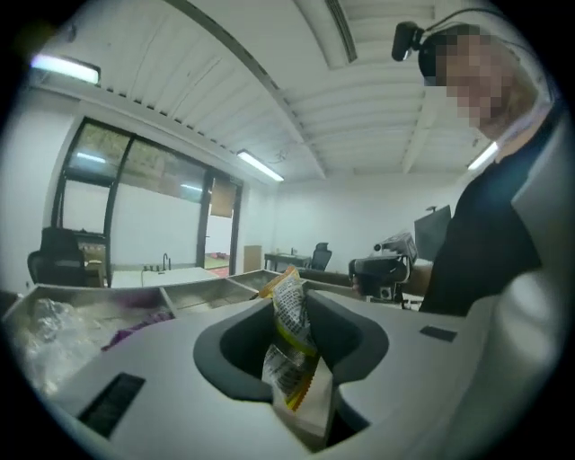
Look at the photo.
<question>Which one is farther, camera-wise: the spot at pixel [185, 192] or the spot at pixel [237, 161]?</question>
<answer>The farther one is the spot at pixel [237, 161].</answer>
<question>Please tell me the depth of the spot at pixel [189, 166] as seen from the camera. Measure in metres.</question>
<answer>2.05m, roughly.</answer>
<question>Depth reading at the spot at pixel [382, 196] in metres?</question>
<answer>Roughly 2.51m from the viewpoint.</answer>
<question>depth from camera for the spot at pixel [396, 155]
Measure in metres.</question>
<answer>2.00m.</answer>
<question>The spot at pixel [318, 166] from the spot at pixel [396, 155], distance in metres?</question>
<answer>The distance is about 1.58m.</answer>
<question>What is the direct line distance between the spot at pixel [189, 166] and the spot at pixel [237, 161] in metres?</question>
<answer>About 0.95m, straight-line.</answer>
